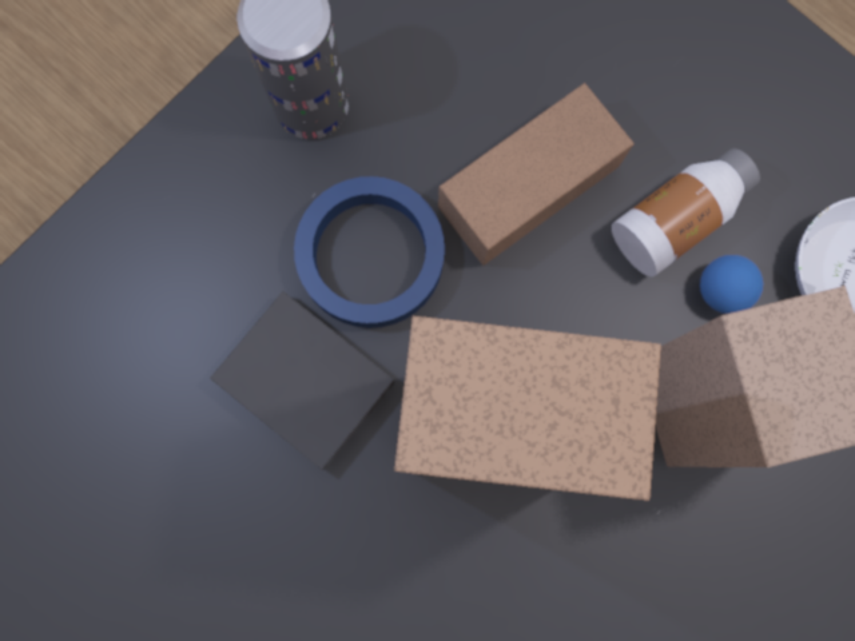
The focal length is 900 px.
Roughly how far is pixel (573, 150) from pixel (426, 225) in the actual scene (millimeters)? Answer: 108
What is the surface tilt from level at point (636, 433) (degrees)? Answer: 0
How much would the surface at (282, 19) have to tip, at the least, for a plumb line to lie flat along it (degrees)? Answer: 90
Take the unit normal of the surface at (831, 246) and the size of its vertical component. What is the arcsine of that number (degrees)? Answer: 90
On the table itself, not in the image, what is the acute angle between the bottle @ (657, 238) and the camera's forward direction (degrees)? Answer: 52
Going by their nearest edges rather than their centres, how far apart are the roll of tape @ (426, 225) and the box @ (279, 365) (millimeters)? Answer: 8
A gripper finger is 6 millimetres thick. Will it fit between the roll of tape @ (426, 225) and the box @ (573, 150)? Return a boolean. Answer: true
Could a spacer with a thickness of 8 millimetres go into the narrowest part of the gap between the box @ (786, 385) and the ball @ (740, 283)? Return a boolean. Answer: true
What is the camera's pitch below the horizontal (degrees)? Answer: 81
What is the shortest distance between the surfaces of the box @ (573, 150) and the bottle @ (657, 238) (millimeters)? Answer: 31
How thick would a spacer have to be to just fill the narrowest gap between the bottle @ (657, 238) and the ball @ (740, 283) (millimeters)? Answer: 15
